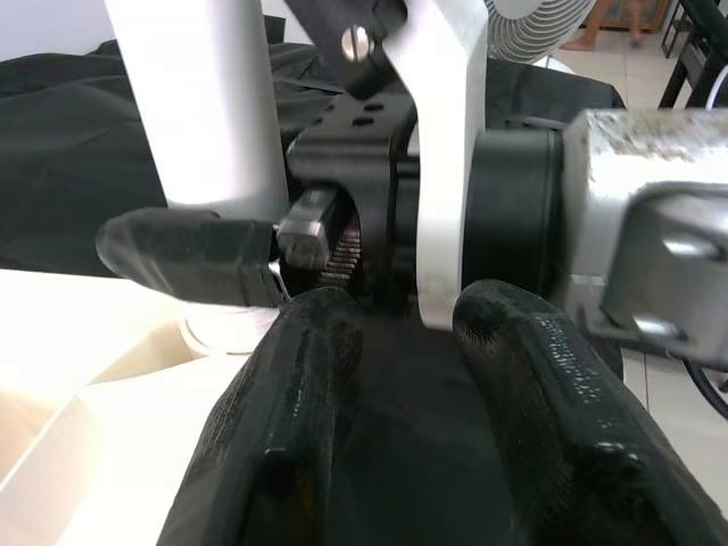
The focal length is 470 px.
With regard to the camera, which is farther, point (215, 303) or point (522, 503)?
point (215, 303)

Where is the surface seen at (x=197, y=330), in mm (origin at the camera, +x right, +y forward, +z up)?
(-54, 147, -18)

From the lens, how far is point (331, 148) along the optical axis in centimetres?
10.1

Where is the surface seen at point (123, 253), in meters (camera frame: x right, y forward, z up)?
(-0.059, 0.111, 0.005)

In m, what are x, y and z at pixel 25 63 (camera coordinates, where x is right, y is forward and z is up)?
(-0.355, 0.477, 0.218)

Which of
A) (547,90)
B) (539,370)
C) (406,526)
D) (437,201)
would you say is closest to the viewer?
(539,370)

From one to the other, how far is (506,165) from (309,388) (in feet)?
0.210

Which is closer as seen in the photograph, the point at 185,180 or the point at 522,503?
the point at 522,503

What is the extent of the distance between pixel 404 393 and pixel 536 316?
0.130 metres

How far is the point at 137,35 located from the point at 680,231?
113mm

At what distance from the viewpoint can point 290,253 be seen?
9.8 centimetres

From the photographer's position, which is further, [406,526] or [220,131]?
[406,526]

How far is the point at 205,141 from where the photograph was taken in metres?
0.109

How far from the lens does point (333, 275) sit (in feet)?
0.350

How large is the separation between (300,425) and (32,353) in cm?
17.4

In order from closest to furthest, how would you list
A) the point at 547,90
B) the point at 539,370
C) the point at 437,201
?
1. the point at 539,370
2. the point at 437,201
3. the point at 547,90

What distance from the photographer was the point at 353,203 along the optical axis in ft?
0.353

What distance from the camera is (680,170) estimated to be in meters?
0.083

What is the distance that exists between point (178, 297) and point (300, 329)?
4.9 centimetres

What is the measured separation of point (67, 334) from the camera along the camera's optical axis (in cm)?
17.8

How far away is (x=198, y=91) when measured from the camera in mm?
103

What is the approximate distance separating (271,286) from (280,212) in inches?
1.31

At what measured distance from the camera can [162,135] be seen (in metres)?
0.109
